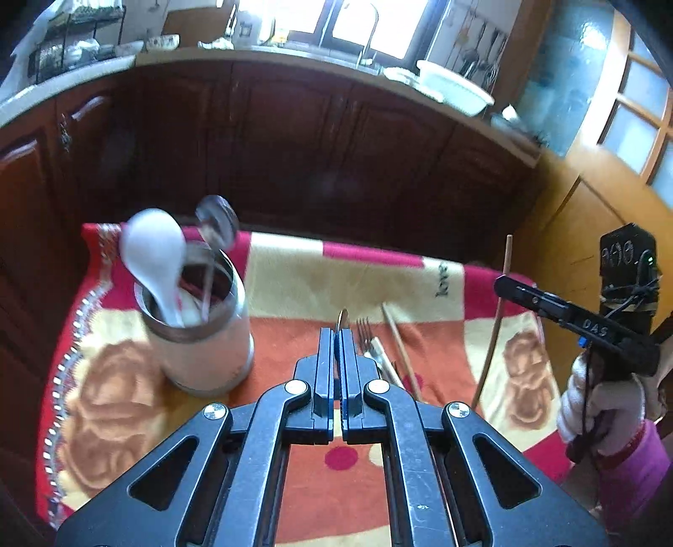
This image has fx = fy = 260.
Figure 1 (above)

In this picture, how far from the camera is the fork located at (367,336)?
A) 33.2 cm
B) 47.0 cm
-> A)
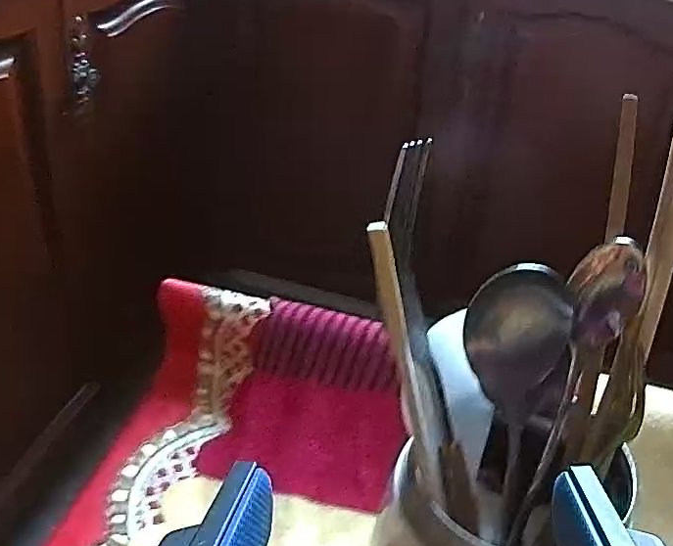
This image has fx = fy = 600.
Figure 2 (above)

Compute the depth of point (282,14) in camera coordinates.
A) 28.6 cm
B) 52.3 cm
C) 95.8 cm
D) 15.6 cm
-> C)
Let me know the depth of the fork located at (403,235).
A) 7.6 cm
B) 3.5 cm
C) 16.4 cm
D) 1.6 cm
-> C)
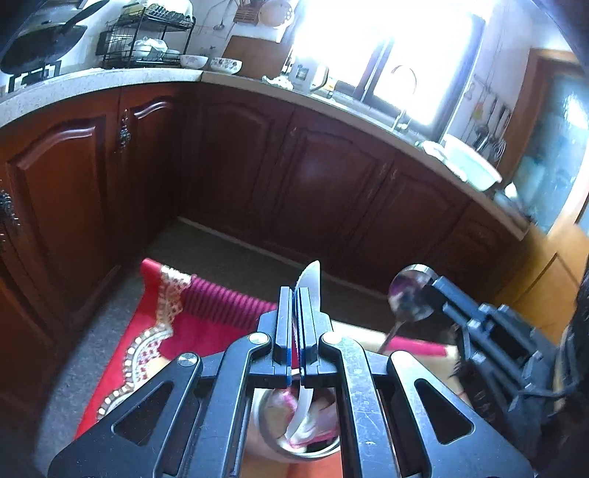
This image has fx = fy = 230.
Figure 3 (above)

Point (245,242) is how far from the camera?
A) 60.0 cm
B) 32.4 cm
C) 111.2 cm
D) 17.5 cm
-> C)
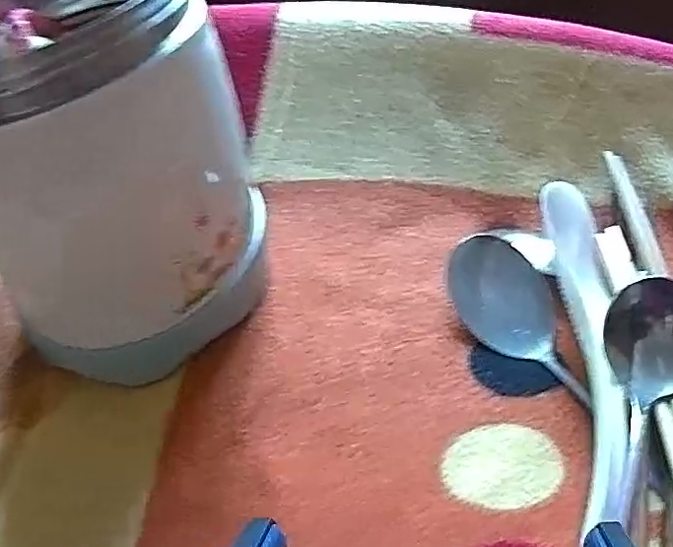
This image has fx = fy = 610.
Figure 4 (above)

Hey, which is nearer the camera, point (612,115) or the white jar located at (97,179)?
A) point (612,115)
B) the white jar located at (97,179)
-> B)
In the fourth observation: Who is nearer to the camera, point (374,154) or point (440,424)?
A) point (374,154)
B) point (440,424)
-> B)
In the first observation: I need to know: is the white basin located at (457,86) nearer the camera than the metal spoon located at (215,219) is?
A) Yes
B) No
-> B)
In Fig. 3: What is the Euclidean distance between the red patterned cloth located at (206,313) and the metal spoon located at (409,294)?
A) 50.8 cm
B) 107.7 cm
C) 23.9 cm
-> C)
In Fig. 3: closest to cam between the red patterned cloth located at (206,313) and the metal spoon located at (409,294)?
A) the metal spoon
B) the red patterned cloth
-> A)
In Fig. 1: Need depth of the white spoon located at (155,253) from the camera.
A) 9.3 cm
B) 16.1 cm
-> B)
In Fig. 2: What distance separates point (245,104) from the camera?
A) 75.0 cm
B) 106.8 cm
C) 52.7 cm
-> B)
